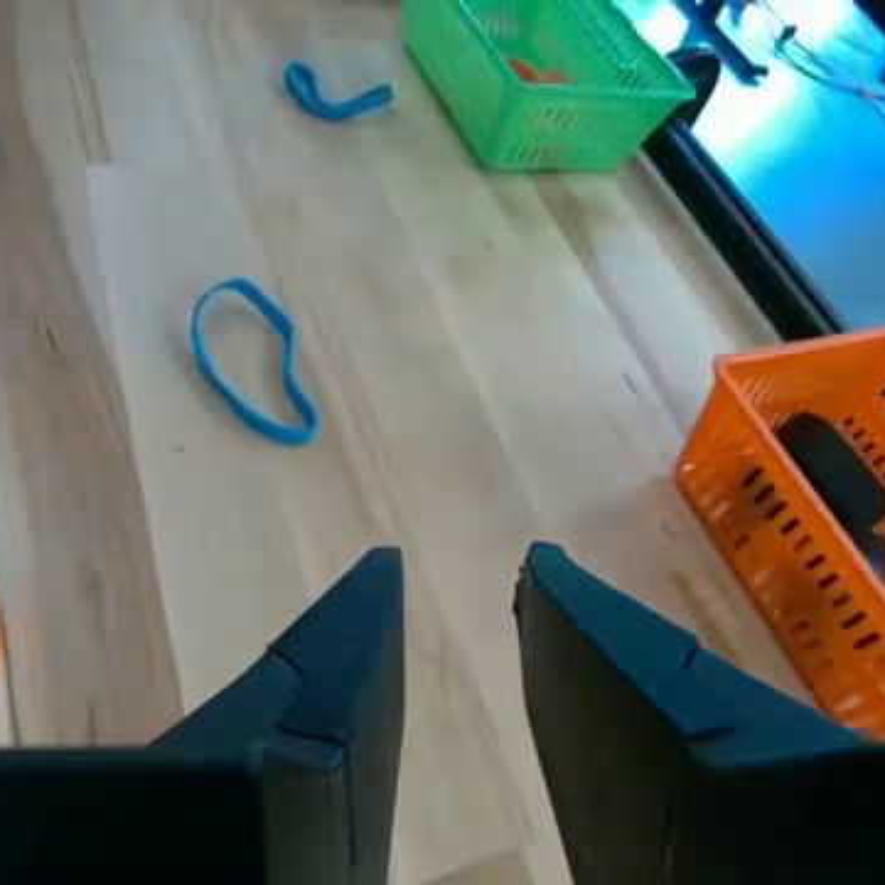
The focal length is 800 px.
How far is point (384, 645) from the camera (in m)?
0.074
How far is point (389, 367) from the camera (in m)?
0.317
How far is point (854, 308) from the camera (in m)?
2.007
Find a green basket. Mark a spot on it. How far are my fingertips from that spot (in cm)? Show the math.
Where the fingertips would meet: at (474, 578), depth ~ 10.9 cm
Green basket: at (574, 124), depth ~ 40.0 cm
Ahead = object depth - fingertip depth = 40.0 - 10.9 = 29.1 cm
Right of the fingertips ~ 7.8 cm
Down from the fingertips ~ -17.8 cm
Distance = sqrt(ahead**2 + right**2 + down**2) = sqrt(29.1**2 + 7.8**2 + (-17.8)**2) = 35.0 cm
